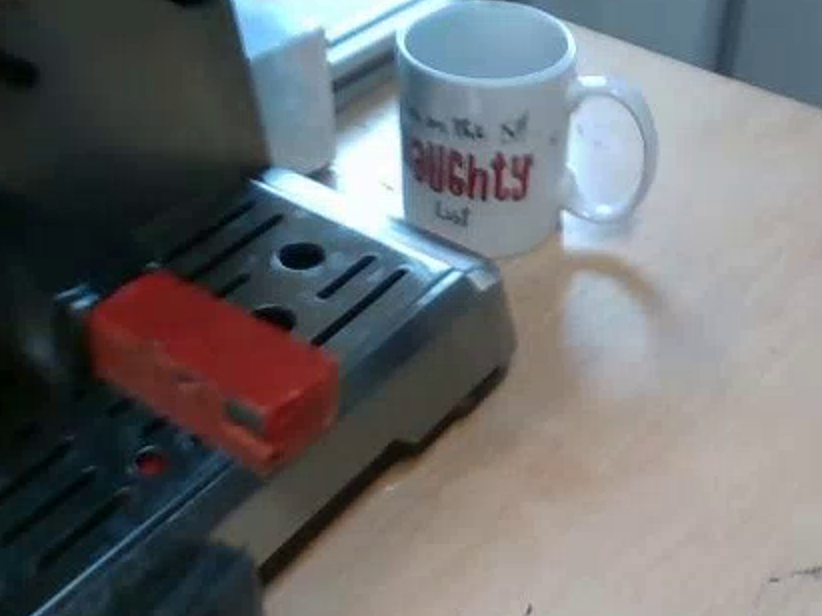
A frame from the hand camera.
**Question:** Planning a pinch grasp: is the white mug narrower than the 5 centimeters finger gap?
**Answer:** No.

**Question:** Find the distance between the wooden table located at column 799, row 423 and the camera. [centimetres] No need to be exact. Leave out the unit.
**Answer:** 50

